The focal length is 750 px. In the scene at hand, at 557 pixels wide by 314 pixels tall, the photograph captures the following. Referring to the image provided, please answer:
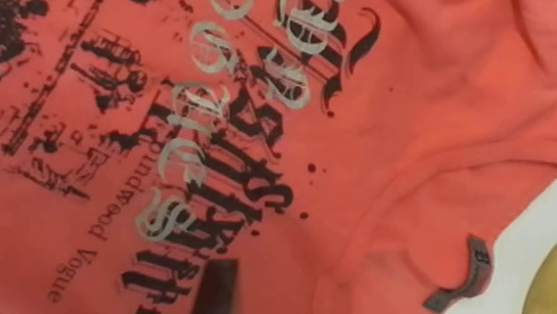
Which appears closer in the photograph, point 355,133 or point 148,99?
point 148,99

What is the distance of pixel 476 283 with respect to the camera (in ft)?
1.439

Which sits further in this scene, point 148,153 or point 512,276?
point 512,276

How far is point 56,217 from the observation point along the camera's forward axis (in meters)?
0.331

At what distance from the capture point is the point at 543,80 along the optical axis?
415 mm

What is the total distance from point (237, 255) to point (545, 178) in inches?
7.68

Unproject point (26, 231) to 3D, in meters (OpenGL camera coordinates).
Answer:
(-0.110, -0.033, -0.328)

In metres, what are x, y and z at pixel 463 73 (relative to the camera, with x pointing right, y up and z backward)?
(0.098, 0.044, -0.396)

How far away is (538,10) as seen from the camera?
15.59 inches

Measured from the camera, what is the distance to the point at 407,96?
15.37 inches

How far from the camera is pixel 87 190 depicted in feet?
1.095

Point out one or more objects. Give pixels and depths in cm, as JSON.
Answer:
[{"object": "coral sweatshirt", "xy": [393, 95], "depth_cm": 38.5}]

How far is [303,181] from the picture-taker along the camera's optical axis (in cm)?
37.6

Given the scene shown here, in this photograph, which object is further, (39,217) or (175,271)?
(175,271)

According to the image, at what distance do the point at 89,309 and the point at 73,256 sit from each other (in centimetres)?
2.9

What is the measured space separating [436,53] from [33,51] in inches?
7.68

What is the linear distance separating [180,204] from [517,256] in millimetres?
226

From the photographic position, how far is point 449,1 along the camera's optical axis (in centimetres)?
37.6
